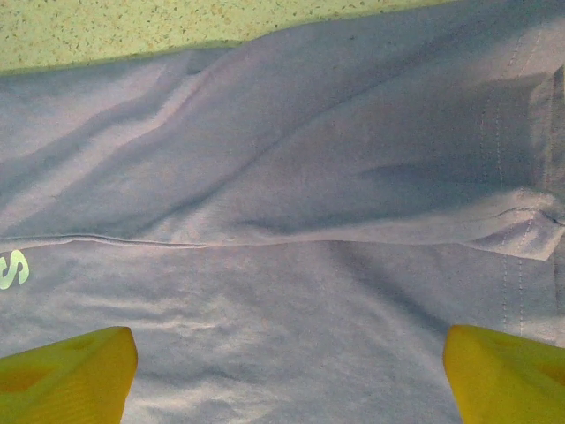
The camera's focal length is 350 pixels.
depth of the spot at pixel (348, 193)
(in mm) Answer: 190 mm from the camera.
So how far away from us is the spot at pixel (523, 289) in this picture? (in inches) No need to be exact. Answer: The spot at pixel (523, 289) sits about 6 in away.
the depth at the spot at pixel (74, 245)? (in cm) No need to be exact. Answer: Roughly 25 cm.
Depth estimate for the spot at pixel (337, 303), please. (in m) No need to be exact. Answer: Approximately 0.19 m.
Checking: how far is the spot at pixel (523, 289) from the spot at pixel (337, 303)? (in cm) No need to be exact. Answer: Just about 9 cm.
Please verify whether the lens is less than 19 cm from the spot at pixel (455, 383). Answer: yes
